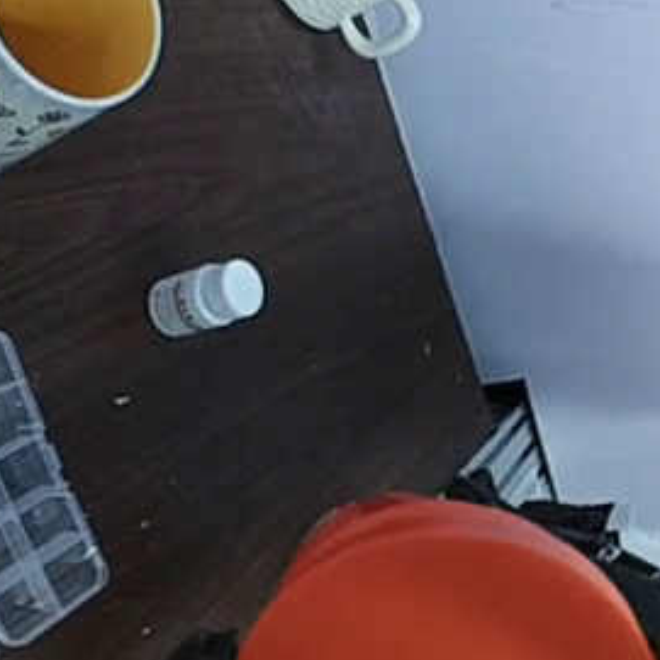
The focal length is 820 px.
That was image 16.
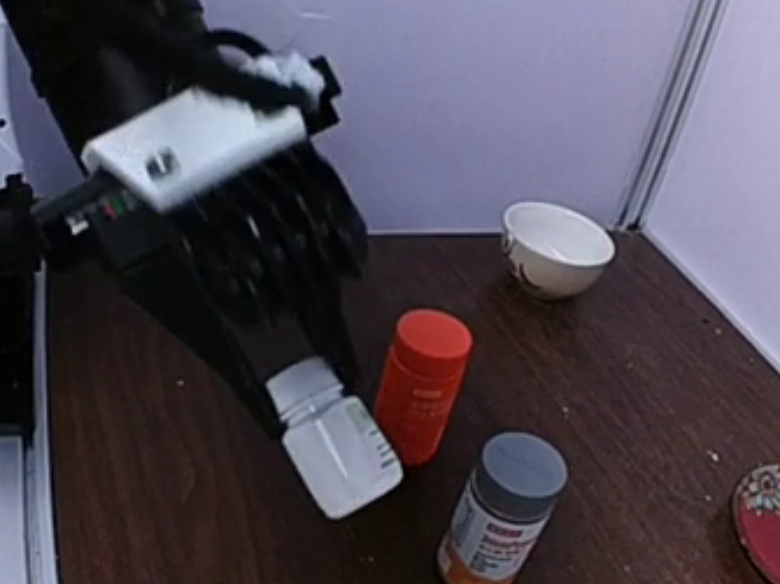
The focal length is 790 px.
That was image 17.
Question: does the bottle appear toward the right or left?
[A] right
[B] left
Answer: A

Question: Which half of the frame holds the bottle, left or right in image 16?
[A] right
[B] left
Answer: B

